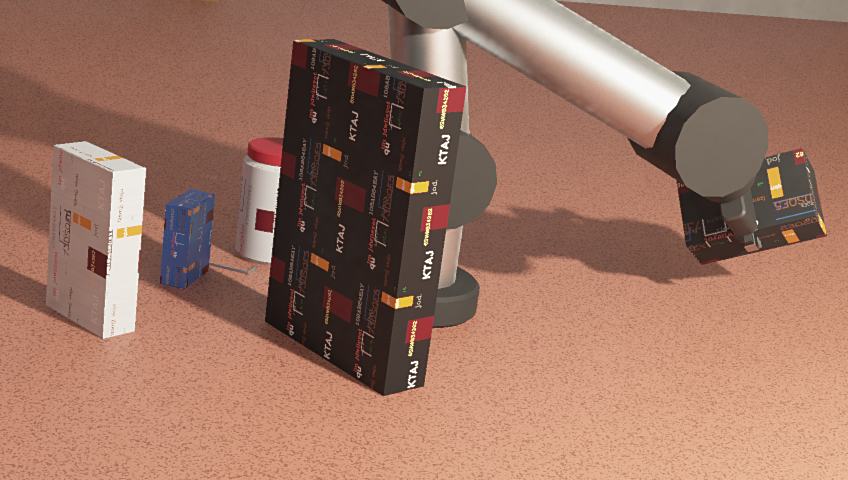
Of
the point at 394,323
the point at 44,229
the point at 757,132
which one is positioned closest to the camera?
the point at 394,323

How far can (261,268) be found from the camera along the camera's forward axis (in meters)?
1.57

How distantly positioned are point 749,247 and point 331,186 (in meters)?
0.52

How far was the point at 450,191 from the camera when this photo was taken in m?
1.26

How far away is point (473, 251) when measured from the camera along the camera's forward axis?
172.8cm

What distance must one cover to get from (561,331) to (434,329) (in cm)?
14.5

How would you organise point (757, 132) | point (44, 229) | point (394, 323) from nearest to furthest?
point (394, 323) → point (757, 132) → point (44, 229)

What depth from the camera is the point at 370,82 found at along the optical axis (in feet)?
4.10

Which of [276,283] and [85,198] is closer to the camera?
[85,198]

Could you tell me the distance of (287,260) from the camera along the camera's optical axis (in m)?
1.38

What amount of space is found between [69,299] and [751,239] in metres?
0.74

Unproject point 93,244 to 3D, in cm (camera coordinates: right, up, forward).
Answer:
(-31.4, -0.4, 131.5)

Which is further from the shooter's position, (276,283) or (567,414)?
(276,283)

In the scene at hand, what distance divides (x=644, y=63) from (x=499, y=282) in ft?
1.19

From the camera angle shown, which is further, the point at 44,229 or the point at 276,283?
the point at 44,229

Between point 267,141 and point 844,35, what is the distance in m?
2.93

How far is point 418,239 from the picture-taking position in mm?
1251

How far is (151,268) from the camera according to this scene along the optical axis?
152.6cm

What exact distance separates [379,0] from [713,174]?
231.0 cm

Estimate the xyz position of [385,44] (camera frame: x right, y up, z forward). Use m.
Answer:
(-0.083, 0.422, 2.994)

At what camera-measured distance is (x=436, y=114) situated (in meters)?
1.22

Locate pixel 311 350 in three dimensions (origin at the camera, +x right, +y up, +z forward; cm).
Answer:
(-11.1, -10.9, 136.6)

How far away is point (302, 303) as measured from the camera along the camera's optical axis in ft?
4.49
